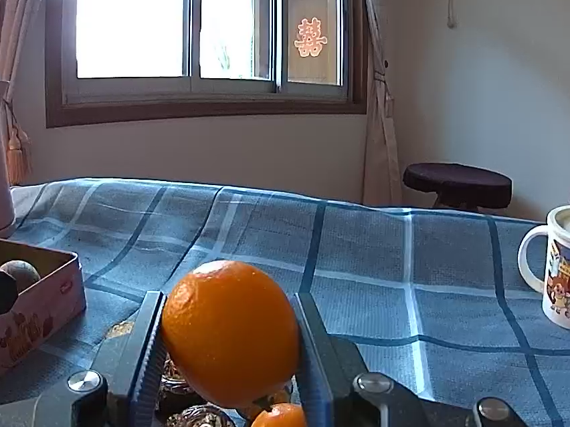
What does the large orange at 229,326 measure across? [centimeters] Best guess: 3.2 cm.
From the camera, how far is the large orange at 229,326? [centimeters] I'd estimate 9.3 cm.
